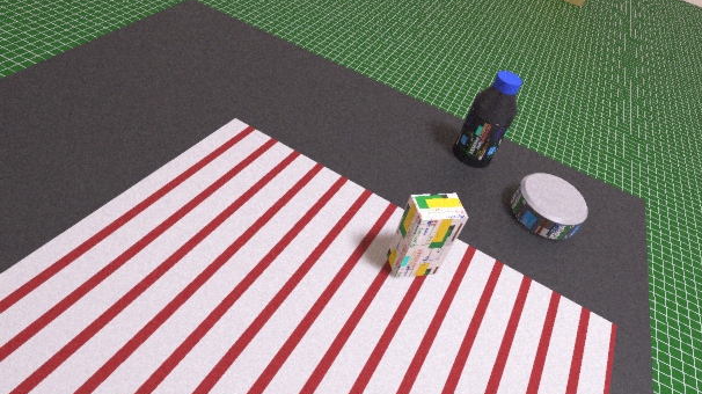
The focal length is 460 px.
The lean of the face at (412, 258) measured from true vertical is 0 degrees.
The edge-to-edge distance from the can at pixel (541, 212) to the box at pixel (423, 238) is 5.4 in.
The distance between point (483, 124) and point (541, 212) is 5.0 in.
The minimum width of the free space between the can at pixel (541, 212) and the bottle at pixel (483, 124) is 2.1 in.
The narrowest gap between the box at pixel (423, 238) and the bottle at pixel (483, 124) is 6.7 in.
